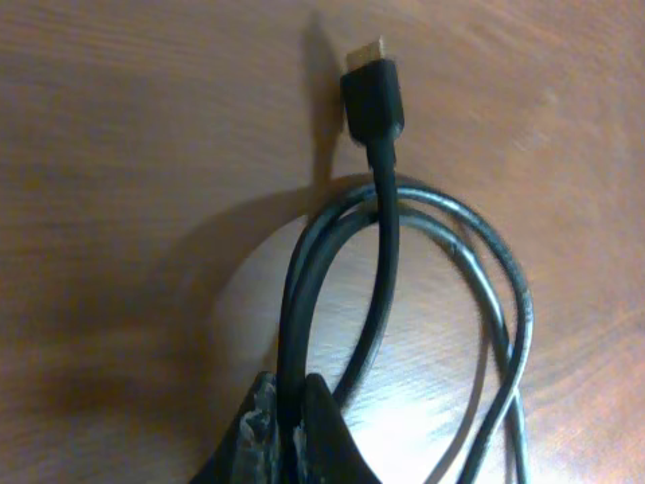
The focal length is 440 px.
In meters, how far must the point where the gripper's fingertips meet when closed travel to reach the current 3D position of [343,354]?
0.043

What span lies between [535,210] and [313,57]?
0.468 ft

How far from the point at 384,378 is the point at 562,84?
181mm

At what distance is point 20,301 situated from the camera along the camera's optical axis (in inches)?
3.16

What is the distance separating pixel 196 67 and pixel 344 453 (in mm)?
88

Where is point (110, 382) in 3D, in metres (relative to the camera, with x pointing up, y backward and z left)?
(-0.030, -0.091, 0.046)

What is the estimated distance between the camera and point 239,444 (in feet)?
0.207

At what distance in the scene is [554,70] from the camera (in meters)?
0.221

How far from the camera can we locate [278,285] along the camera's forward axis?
0.119 m

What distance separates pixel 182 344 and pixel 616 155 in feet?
0.954

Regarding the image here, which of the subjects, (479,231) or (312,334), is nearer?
(312,334)

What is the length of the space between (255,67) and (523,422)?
19.1cm

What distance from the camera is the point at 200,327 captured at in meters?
0.105

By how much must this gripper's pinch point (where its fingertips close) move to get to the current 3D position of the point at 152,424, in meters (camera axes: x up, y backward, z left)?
(-0.008, -0.003, 0.033)

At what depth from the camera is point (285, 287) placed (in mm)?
116

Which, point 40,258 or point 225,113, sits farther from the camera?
point 225,113

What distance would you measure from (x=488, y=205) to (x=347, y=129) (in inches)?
3.29

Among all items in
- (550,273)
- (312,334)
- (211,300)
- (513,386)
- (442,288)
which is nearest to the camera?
(211,300)

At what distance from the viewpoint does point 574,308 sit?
247 mm

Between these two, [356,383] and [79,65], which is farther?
[356,383]

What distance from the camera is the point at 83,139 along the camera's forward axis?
8.7cm

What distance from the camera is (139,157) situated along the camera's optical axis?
0.308ft

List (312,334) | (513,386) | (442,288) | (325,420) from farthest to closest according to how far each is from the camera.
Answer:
(513,386) → (442,288) → (312,334) → (325,420)

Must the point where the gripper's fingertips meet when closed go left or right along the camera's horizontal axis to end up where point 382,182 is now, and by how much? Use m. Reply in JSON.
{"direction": "right", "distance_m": 0.023}

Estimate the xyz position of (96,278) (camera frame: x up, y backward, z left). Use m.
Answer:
(-0.008, -0.089, 0.048)

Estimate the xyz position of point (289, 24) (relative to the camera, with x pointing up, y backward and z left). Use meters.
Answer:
(0.059, -0.119, 0.009)

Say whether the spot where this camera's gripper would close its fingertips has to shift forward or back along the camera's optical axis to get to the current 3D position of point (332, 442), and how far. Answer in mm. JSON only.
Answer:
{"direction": "back", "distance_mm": 30}
